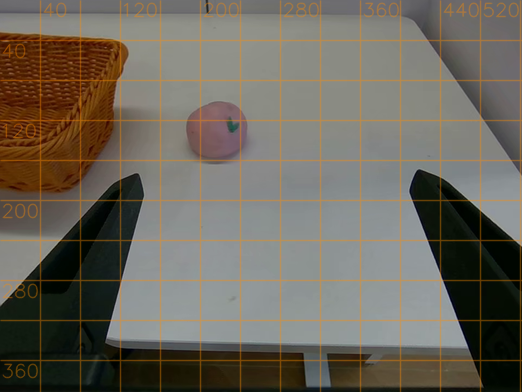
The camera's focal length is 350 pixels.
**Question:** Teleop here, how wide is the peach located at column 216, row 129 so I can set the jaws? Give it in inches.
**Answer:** ~2.4 in

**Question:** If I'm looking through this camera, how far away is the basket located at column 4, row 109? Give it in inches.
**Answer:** ~16.2 in

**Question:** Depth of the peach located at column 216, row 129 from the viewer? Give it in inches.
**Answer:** ~13.3 in

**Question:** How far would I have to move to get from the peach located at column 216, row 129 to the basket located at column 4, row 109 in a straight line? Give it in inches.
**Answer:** ~10.7 in

